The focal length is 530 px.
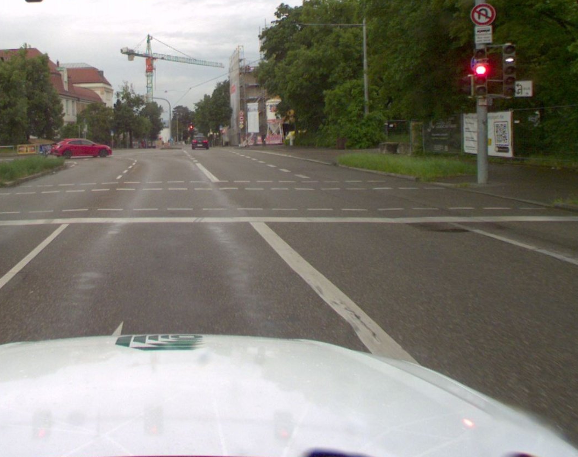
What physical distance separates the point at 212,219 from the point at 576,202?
727cm

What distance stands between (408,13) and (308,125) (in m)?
30.2

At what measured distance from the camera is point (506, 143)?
2316 cm

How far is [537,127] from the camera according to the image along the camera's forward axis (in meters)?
25.1

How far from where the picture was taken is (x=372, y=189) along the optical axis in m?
15.0

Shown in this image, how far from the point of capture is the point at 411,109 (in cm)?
2974

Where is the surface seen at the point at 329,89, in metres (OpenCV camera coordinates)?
(3.28, -11.88, 47.07)

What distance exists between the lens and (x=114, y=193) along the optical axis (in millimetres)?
12523

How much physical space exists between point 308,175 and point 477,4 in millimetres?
7368

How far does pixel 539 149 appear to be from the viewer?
2394 centimetres

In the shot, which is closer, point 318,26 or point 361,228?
point 361,228

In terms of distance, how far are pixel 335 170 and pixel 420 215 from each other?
12.0m

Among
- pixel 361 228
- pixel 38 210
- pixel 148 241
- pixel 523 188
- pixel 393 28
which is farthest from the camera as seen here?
pixel 393 28

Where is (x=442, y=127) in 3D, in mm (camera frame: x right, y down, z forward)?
(6988, -4903, 27679)

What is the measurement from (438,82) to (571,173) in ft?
28.2

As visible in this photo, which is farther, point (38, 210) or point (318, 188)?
point (318, 188)

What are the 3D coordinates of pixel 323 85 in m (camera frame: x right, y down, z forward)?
(2.81, -12.25, 47.34)

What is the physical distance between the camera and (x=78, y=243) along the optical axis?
7.04 meters

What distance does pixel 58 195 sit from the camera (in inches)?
495

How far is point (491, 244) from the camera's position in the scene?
8165mm

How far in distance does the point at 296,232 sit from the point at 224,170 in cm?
1330

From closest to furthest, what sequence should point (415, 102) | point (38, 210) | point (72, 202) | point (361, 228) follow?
point (361, 228) → point (38, 210) → point (72, 202) → point (415, 102)

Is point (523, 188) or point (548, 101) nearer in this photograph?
point (523, 188)
